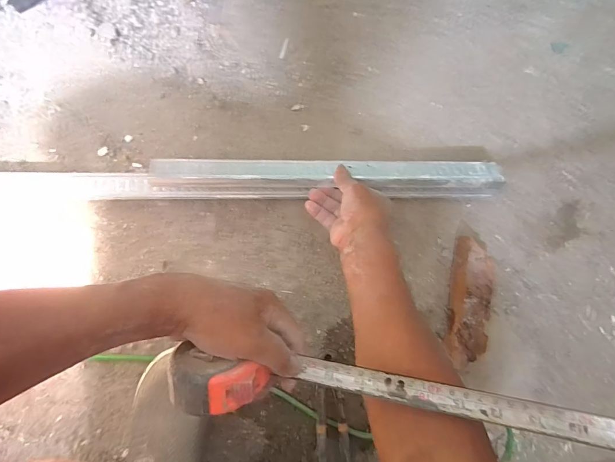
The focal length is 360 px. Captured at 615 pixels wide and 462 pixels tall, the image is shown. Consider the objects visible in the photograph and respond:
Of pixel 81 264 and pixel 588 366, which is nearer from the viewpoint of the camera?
pixel 81 264

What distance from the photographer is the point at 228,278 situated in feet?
1.690

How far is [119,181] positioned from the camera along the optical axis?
47.6cm

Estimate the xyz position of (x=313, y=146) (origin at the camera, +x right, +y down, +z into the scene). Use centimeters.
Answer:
(0.8, -12.6, 54.0)

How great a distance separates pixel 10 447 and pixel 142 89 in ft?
1.669

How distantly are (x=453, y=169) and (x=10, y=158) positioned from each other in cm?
61.6

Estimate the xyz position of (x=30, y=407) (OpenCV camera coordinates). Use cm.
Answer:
(-36.7, 23.3, 46.1)

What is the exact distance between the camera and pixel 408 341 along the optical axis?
0.332 m

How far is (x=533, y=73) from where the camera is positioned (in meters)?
0.625

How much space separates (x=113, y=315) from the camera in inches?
9.53

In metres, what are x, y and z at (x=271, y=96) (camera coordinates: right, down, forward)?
(-0.054, -0.198, 0.528)

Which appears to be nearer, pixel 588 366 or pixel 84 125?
pixel 84 125

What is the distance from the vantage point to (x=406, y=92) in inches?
22.72

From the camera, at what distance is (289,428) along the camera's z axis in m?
0.521

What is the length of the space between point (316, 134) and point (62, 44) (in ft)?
1.213

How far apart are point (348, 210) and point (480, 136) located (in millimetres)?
318

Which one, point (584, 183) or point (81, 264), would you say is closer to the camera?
point (81, 264)

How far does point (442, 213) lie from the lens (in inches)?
22.94

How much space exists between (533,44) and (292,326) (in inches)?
25.17

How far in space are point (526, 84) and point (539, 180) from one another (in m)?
0.164

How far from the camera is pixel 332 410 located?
517 mm
